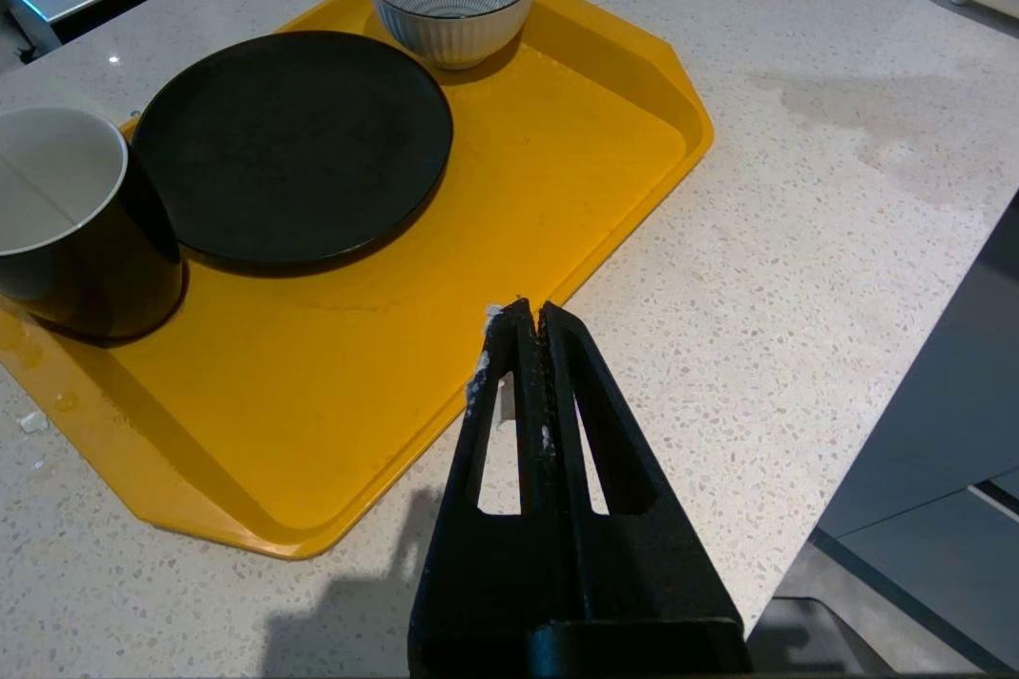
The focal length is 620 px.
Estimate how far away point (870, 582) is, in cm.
105.2
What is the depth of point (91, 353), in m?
0.332
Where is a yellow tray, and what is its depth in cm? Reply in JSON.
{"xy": [343, 421], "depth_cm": 32.7}
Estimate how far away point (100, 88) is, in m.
0.440
